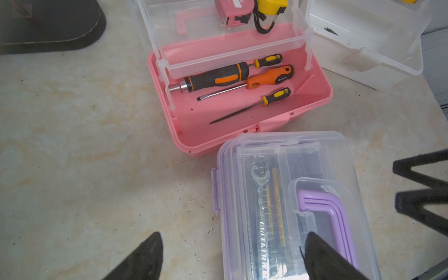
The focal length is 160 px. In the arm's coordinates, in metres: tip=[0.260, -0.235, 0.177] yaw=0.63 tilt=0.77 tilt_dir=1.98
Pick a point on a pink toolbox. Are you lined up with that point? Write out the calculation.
Pink toolbox: pixel (194, 131)
Where the gripper would land if it went straight down: (207, 210)
Offset right in the image ≈ -0.028 m
Offset up in the image ≈ 0.123 m
Image right, in the arm's axes = (cos(yaw), sin(yaw)) = (cos(0.63), sin(0.63)) = (0.808, 0.589)
Image up, in the arm's axes = (-sin(yaw), cos(yaw)) = (-0.589, 0.808)
Move = offset right × image right + offset up × image up = -0.028 × (0.808, 0.589) + 0.123 × (-0.589, 0.808) = (-0.095, 0.083) m
Target = tip + move = (0.260, -0.235) + (-0.095, 0.083) = (0.165, -0.152) m
Distance to move = √((-0.095)² + 0.083²) = 0.126 m
Lined up (within 0.02 m)? 0.126 ≥ 0.02, so no
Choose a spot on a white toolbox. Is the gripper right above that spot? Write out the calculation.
White toolbox: pixel (363, 60)
Where the gripper would land if it went straight down: (207, 210)
Offset right in the image ≈ 0.289 m
Offset up in the image ≈ 0.257 m
Image right, in the arm's axes = (cos(yaw), sin(yaw)) = (cos(0.63), sin(0.63)) = (0.808, 0.589)
Image up, in the arm's axes = (-sin(yaw), cos(yaw)) = (-0.589, 0.808)
Move = offset right × image right + offset up × image up = 0.289 × (0.808, 0.589) + 0.257 × (-0.589, 0.808) = (0.082, 0.378) m
Target = tip + move = (0.260, -0.235) + (0.082, 0.378) = (0.342, 0.143) m
Distance to move = √(0.082² + 0.378²) = 0.387 m
Lined up (within 0.02 m)? 0.387 ≥ 0.02, so no
